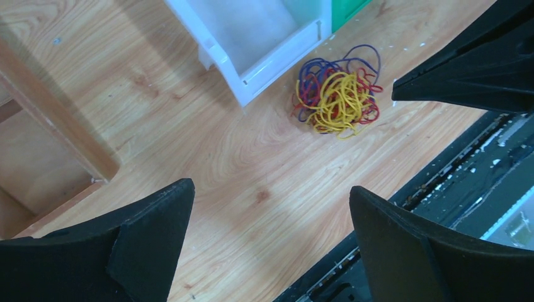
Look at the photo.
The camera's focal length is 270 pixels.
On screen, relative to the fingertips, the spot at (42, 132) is higher.
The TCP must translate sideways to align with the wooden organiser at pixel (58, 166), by 19.8 centimetres to the left.
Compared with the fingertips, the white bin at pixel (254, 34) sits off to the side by 2.1 centimetres to the left.
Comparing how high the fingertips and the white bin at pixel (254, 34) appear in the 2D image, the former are lower.
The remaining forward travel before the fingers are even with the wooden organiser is 6.5 centimetres.
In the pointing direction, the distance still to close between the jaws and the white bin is 19.8 centimetres.
